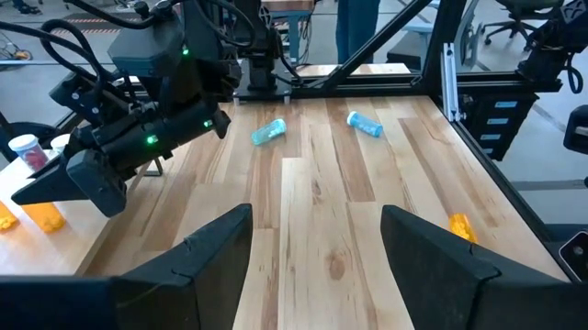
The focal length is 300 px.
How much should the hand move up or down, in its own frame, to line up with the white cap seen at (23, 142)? 3.8 centimetres down.
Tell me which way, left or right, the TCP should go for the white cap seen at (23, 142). Left.
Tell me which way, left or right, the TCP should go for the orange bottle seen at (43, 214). Left.
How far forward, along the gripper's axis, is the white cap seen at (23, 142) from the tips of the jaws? 24.8 centimetres.
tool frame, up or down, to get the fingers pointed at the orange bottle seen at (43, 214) Down.
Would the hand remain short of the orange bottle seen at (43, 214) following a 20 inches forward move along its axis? No.
